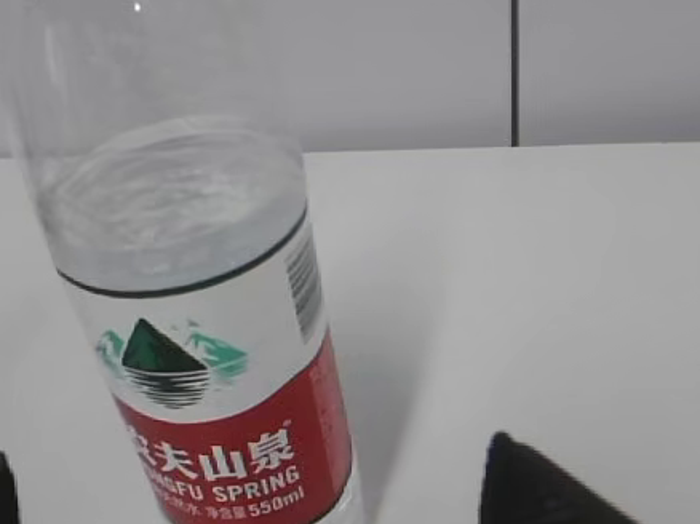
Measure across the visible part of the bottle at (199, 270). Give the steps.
Actual size ~ 5.9 cm
Edges: (76, 313), (311, 232)
Size in pixels = sqrt((311 - 76)**2 + (313 - 232)**2) = 249 px
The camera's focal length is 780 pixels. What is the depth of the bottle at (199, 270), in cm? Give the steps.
Depth = focal length * actual size / size in pixels = 780 * 5.9 / 249 = 18.5 cm
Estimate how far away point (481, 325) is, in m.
0.341
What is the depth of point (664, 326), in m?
0.318
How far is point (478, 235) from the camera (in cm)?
39.6
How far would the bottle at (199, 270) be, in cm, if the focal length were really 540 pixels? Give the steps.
Depth = focal length * actual size / size in pixels = 540 * 5.9 / 249 = 12.8 cm
